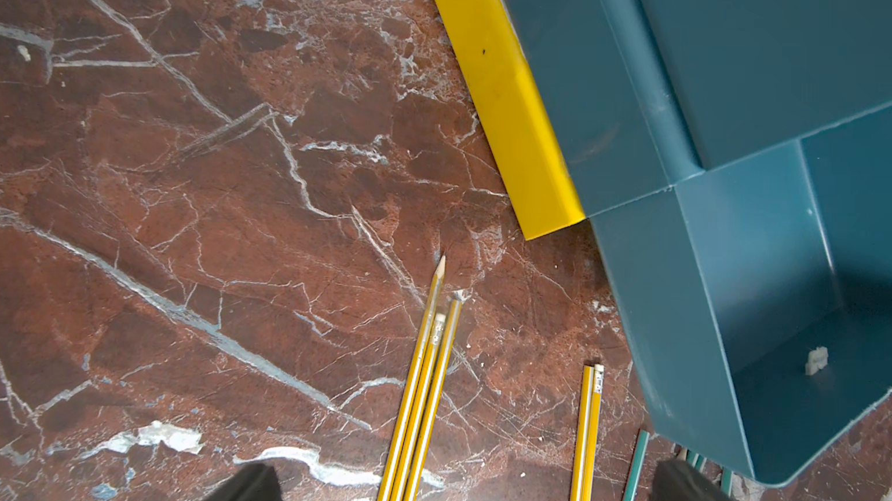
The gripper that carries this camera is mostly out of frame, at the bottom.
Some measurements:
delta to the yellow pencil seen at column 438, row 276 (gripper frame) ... left: 18 millimeters; down: 39 millimeters; forward: 169 millimeters
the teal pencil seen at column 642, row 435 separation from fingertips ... 253 millimeters
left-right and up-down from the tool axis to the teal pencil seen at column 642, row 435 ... right: 135 millimeters; down: 156 millimeters
